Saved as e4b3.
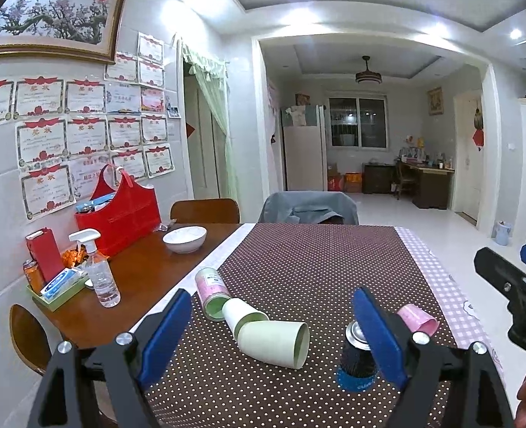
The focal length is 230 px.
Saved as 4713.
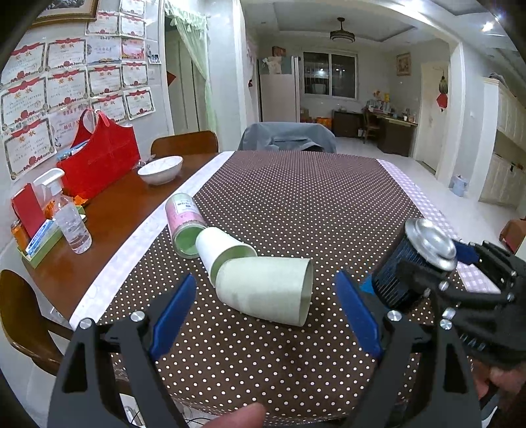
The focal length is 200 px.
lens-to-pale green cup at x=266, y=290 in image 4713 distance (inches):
8
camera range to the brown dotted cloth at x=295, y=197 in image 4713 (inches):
19
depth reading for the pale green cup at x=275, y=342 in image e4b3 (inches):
12
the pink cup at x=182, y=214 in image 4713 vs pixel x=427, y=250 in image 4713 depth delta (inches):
8
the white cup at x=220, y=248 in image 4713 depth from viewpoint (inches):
10
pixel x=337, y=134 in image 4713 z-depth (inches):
166
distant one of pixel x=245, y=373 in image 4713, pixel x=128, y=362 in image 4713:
pixel x=245, y=373 in image 4713
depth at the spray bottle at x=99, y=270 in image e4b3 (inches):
19
